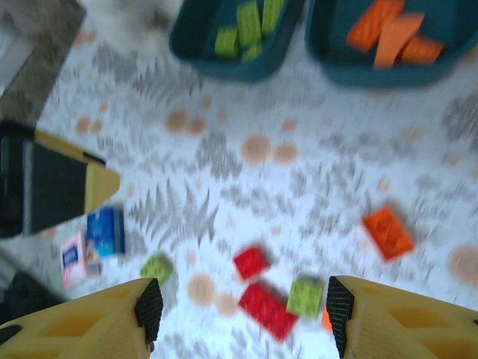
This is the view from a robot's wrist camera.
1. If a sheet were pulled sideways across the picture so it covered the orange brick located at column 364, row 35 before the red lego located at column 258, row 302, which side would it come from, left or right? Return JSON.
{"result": "right"}
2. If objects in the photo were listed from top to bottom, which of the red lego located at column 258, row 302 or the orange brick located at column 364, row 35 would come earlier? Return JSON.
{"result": "the orange brick"}
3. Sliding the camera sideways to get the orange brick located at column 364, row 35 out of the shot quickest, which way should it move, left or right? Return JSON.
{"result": "left"}
